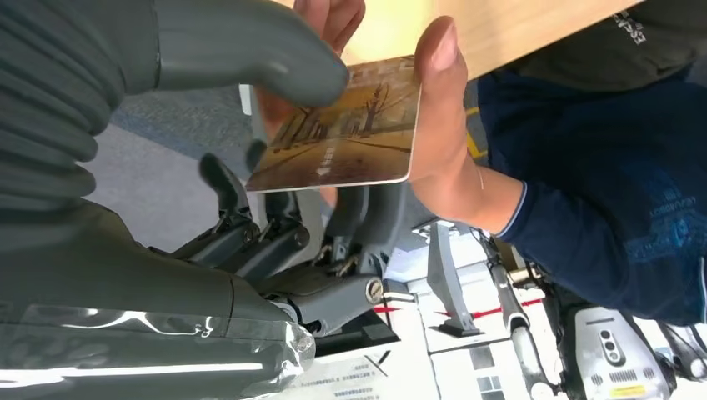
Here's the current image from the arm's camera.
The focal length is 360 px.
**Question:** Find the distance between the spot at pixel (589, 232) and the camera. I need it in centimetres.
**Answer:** Maybe 36.3 centimeters.

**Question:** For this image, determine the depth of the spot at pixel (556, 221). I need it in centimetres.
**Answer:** It's 35.4 centimeters away.

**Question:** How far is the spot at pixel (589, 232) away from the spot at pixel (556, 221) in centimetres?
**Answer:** Looks like 4.1 centimeters.

